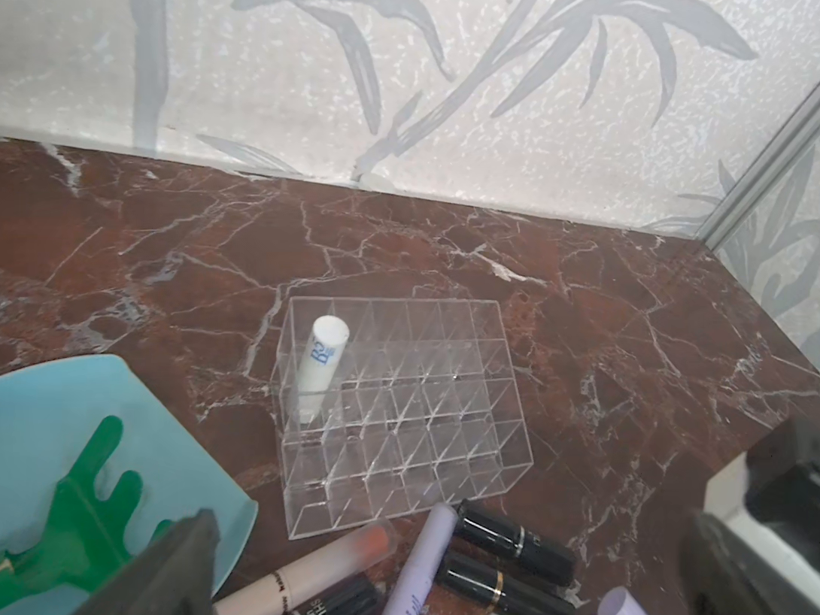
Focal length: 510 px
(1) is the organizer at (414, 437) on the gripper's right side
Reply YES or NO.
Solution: NO.
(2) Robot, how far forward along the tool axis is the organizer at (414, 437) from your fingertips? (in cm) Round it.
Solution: 18 cm ahead.
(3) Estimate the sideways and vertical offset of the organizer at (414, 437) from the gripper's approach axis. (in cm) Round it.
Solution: Go 2 cm left and 16 cm down.
